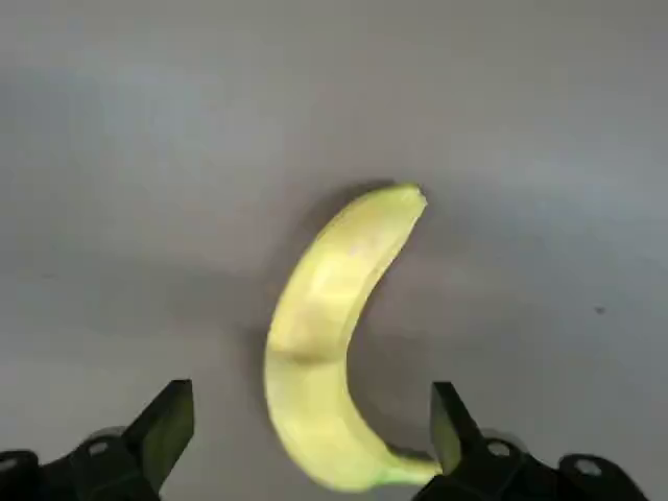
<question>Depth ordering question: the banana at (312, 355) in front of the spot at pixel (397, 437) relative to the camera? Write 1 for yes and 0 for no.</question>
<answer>1</answer>
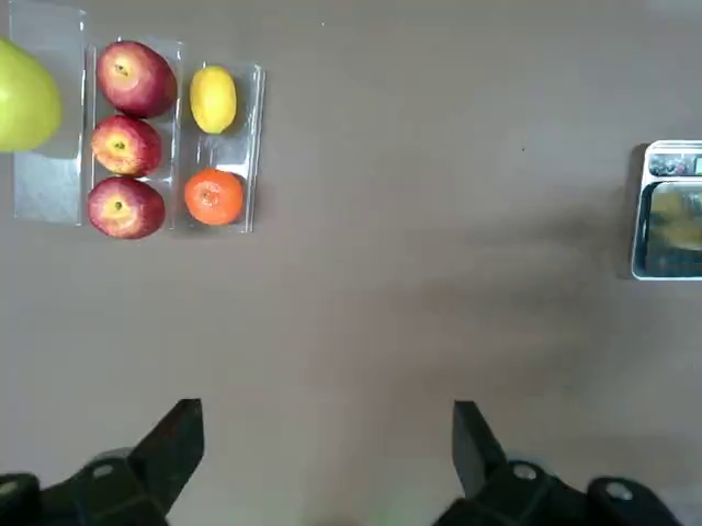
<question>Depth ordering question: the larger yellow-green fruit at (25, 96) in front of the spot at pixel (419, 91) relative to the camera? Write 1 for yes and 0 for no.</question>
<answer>1</answer>
